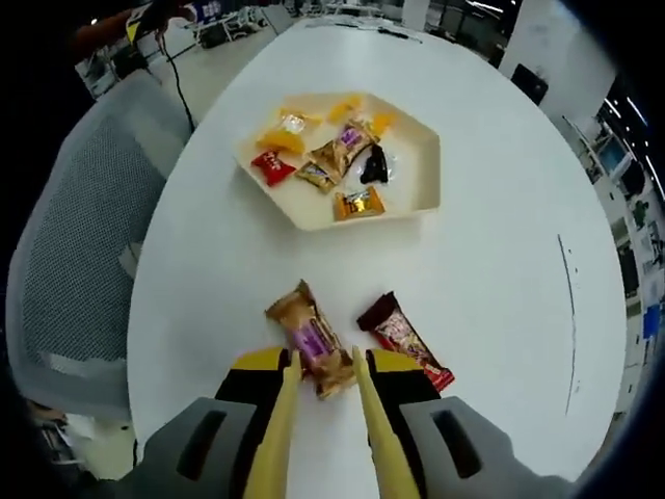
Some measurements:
How far away does point (497, 276) sit from the point where this was shot, in mm? A rough figure will do.
~178 mm

What's farther from the viewpoint: point (433, 185) or point (284, 372)?
point (433, 185)

Let me know the depth of point (371, 276). Measure in mm. A rough figure will do.
~177 mm

